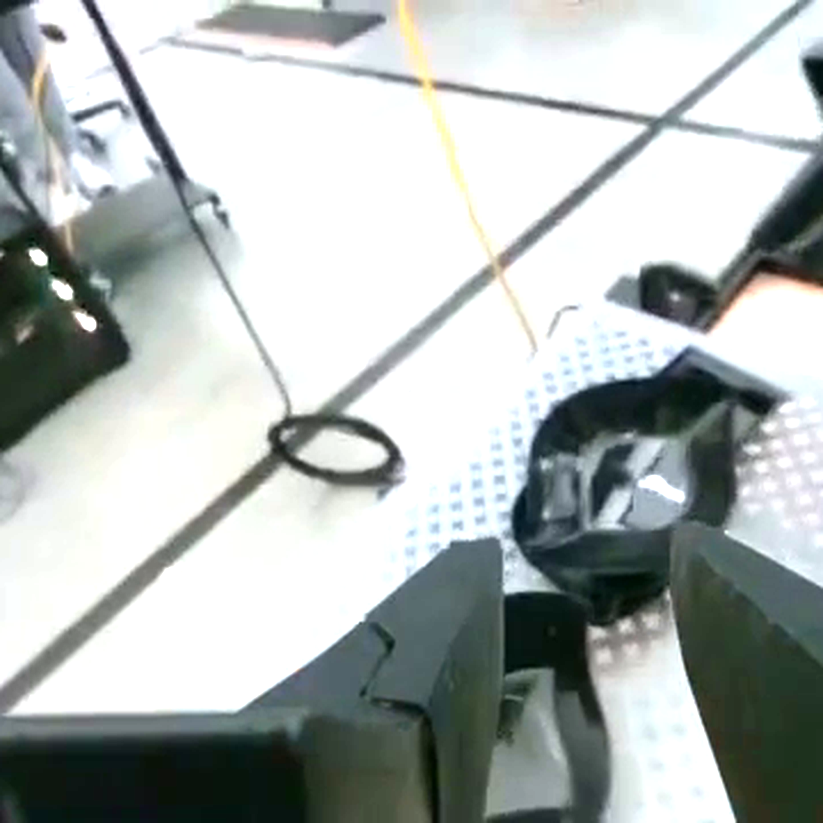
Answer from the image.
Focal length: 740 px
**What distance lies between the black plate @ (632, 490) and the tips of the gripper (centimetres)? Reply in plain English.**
The fingertips are 22.4 cm from the black plate @ (632, 490).

